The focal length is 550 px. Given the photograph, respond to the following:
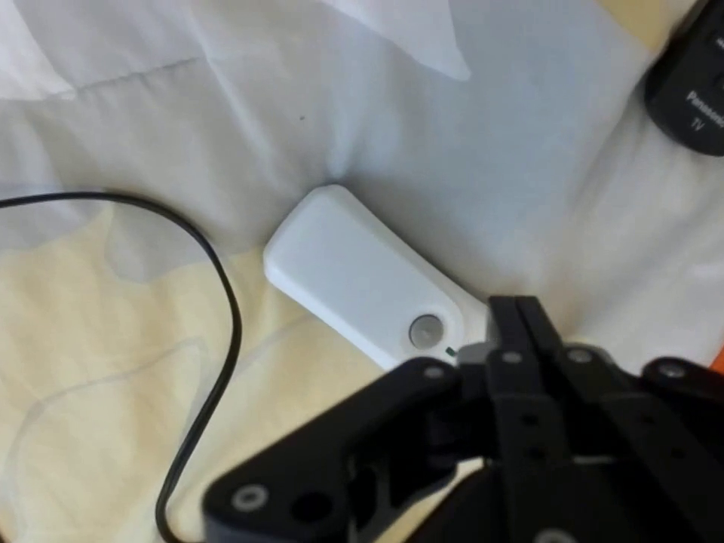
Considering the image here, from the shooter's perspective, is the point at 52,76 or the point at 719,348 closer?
the point at 52,76

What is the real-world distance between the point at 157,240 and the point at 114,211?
0.018 metres

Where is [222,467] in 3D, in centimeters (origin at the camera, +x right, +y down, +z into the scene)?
(-6.3, 8.9, 25.7)

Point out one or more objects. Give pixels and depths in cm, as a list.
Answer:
- white handset [352,257]: 21.7 cm

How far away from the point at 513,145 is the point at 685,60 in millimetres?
75

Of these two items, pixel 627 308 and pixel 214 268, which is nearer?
pixel 214 268

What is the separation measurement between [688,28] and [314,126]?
156 mm

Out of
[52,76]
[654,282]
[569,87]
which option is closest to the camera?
[52,76]

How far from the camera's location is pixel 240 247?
0.228 m

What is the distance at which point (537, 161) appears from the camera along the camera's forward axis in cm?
22.8

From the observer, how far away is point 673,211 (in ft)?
0.813

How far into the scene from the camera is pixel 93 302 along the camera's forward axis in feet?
0.741

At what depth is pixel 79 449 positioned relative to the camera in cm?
25.0

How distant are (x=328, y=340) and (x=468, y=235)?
3.02 inches

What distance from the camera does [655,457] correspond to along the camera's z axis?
0.083m

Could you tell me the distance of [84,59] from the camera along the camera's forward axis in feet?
0.630

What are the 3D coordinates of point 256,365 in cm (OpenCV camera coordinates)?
(-4.5, 4.1, 24.4)

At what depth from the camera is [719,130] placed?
226 mm
